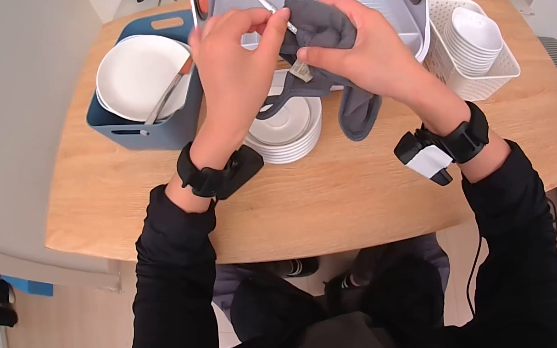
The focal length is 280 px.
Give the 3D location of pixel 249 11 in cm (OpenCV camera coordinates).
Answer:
(-2.9, -14.7, 22.7)

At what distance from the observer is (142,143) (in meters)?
0.378

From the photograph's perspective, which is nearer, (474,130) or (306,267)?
(474,130)

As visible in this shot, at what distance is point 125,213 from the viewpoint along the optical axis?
40.8 cm

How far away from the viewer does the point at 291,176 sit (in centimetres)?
40.5

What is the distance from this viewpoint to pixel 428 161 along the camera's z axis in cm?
24.7

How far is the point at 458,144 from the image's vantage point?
21.6 centimetres

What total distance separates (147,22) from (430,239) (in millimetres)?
845

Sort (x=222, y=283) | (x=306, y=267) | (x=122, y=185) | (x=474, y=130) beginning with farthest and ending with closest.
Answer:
1. (x=306, y=267)
2. (x=222, y=283)
3. (x=122, y=185)
4. (x=474, y=130)

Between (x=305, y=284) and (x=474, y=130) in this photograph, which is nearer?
(x=474, y=130)

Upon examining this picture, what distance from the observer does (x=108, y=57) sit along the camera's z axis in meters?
0.390

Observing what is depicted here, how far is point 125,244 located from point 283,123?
1.039ft

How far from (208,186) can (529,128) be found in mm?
562

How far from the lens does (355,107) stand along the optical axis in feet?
1.064

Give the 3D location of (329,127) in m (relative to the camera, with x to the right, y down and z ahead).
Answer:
(0.077, -0.070, 0.420)

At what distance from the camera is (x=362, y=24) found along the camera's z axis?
0.208m

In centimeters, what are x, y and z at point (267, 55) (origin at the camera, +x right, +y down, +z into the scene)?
(-1.1, -10.4, 23.3)

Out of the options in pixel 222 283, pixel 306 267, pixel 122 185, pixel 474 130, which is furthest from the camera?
pixel 306 267

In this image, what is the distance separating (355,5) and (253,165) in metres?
0.200

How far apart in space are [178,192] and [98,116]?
213mm

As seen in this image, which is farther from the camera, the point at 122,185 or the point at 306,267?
the point at 306,267

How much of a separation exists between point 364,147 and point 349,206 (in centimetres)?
9.3

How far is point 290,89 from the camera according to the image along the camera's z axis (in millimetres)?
282
